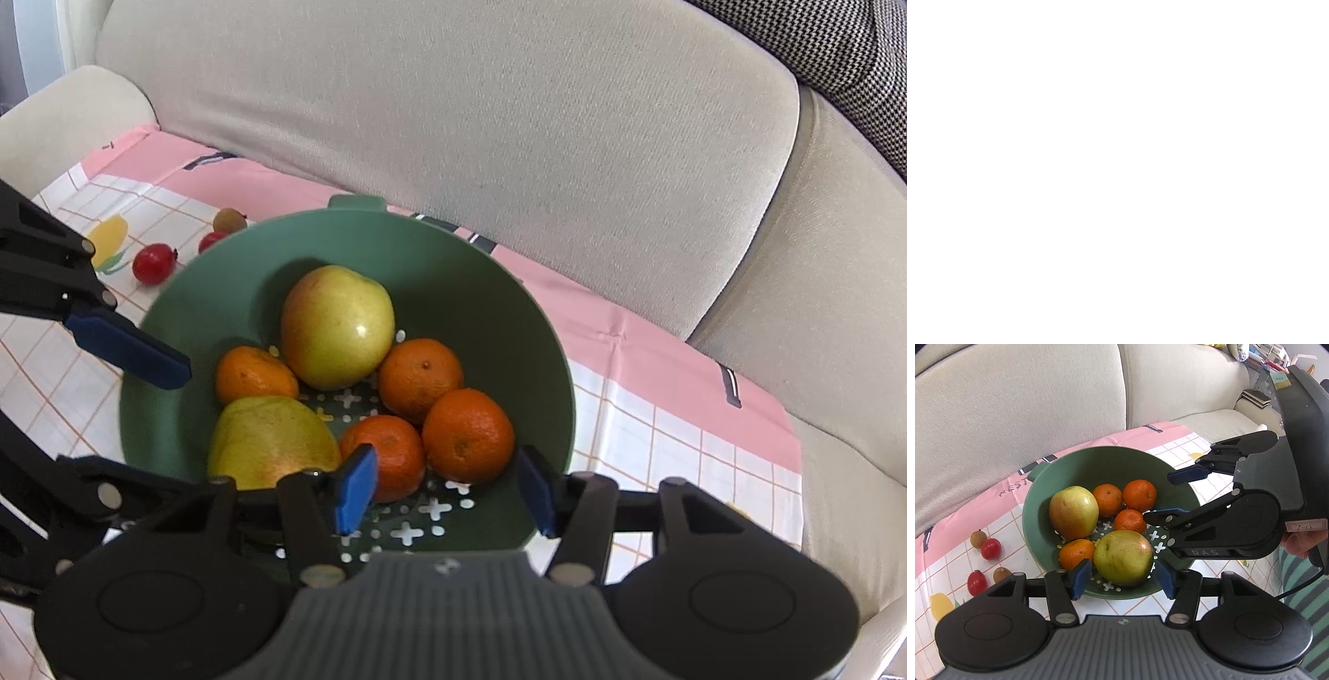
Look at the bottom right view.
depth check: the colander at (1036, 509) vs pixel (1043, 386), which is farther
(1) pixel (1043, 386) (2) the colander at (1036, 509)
(1)

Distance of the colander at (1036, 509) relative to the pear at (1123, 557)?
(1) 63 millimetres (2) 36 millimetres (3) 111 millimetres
(3)

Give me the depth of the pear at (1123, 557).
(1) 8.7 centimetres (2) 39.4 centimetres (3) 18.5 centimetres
(3)

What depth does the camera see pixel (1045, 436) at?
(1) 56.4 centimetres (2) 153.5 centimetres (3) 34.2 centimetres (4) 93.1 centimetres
(3)

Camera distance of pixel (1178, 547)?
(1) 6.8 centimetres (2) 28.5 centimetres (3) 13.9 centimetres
(3)

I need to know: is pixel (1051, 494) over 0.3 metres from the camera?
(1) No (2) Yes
(1)

